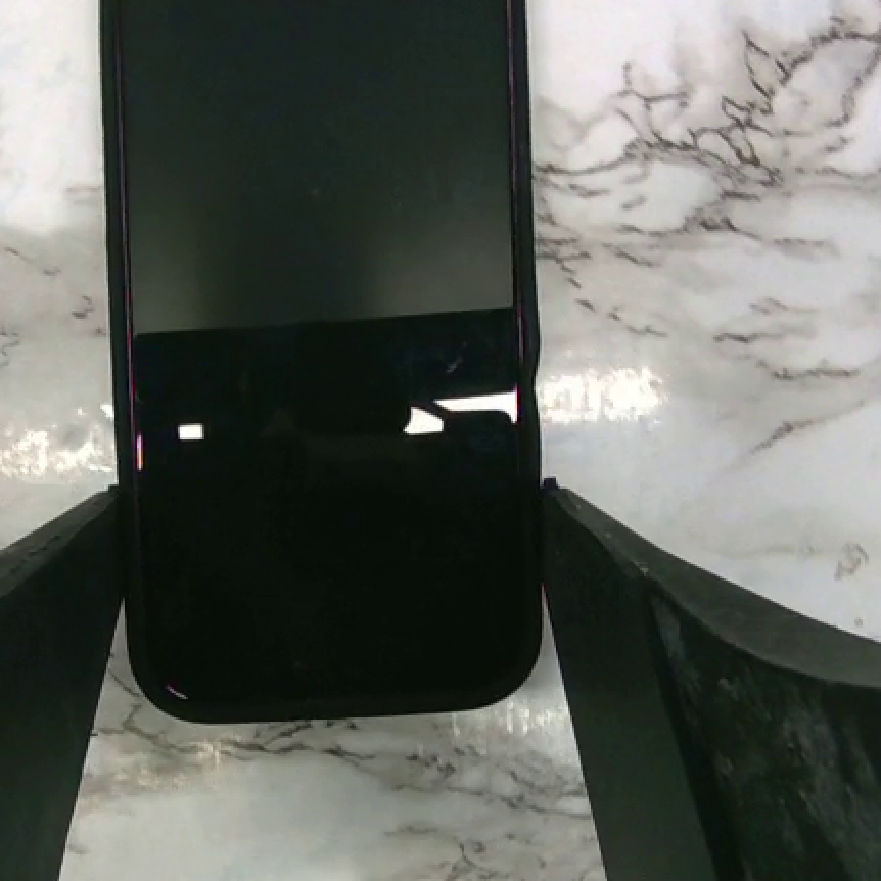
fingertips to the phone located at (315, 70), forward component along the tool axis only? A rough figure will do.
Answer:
Depth-wise, along the approach, the phone lies in front of the fingers by 2 inches.
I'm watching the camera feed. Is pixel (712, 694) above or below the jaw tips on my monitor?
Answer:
Pixel (712, 694) appears below the jaw tips in the picture.
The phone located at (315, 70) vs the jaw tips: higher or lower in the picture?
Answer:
The phone located at (315, 70) is higher in the picture.
